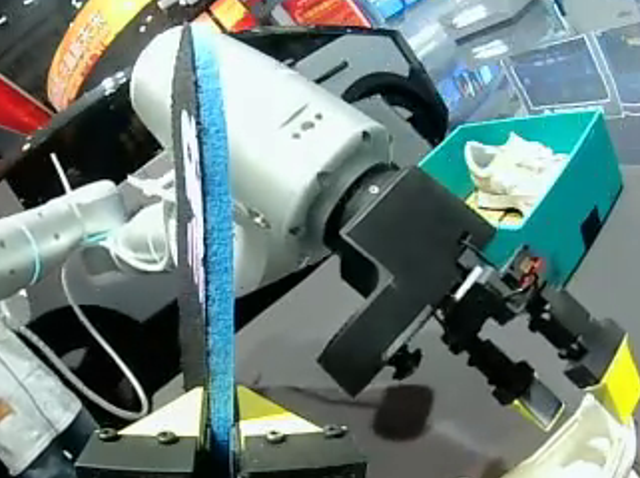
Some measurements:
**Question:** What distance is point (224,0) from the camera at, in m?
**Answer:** about 5.67 m

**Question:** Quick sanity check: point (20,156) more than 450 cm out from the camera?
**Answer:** no

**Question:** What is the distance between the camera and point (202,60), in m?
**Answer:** about 0.09 m

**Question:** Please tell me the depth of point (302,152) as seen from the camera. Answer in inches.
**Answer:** about 9 in

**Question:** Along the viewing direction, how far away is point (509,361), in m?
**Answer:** about 0.25 m

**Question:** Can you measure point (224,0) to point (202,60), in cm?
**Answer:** about 678 cm

